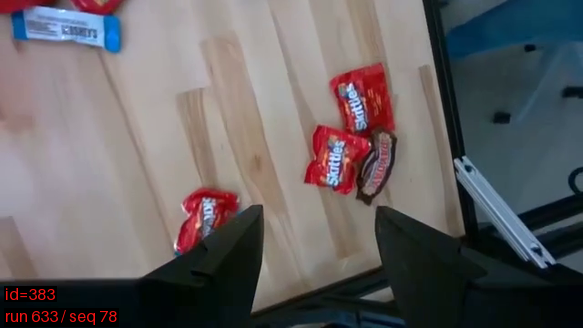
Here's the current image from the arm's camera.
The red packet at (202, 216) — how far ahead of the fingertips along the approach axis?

0.185 metres

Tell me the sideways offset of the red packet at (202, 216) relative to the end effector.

Left by 0.110 metres

